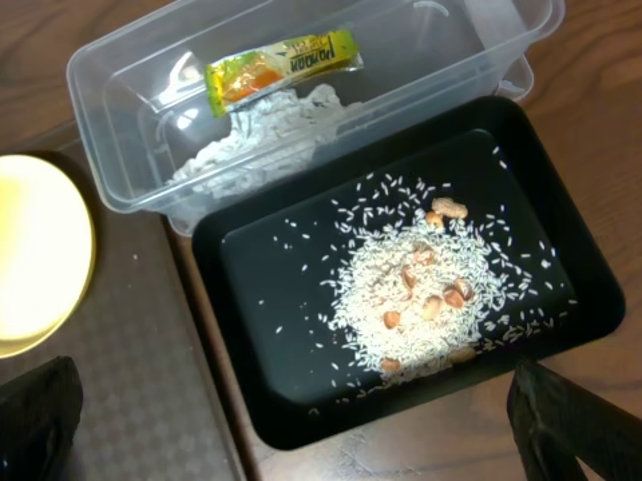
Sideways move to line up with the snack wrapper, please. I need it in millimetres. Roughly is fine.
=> 36 millimeters to the left
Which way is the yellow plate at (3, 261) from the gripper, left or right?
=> left
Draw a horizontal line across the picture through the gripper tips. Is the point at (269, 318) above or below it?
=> above
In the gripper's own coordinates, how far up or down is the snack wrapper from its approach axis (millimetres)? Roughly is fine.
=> 46 millimeters up
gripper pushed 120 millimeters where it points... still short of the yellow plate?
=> yes
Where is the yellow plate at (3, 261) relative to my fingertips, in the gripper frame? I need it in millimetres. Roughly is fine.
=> 274 millimeters to the left, 118 millimeters down, 290 millimeters forward
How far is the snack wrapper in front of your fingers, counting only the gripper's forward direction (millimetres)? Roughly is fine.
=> about 319 millimeters
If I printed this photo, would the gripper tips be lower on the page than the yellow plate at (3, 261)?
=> yes
